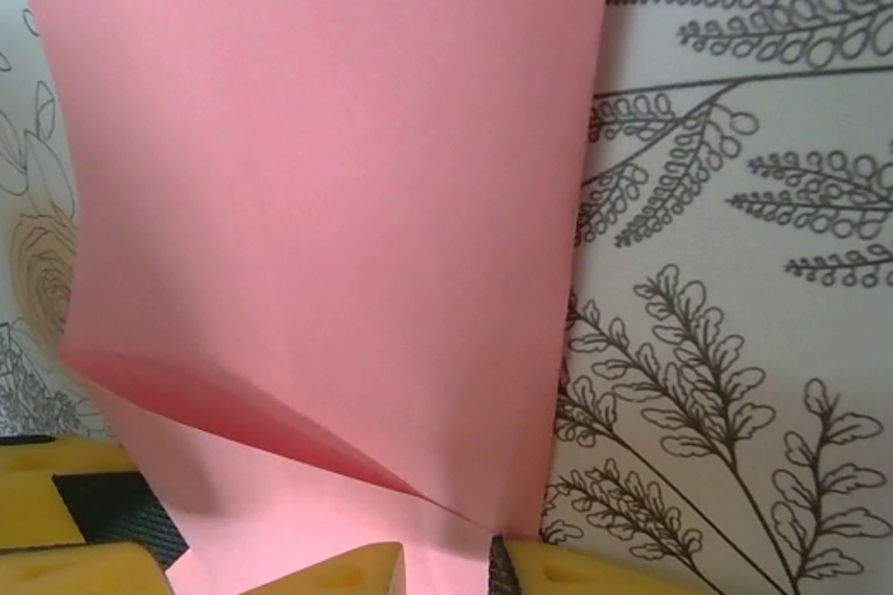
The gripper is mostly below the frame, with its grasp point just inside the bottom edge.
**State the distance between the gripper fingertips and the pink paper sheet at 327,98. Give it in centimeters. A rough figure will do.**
6 cm.

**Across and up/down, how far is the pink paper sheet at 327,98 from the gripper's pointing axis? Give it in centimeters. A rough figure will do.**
Left 2 cm, up 6 cm.

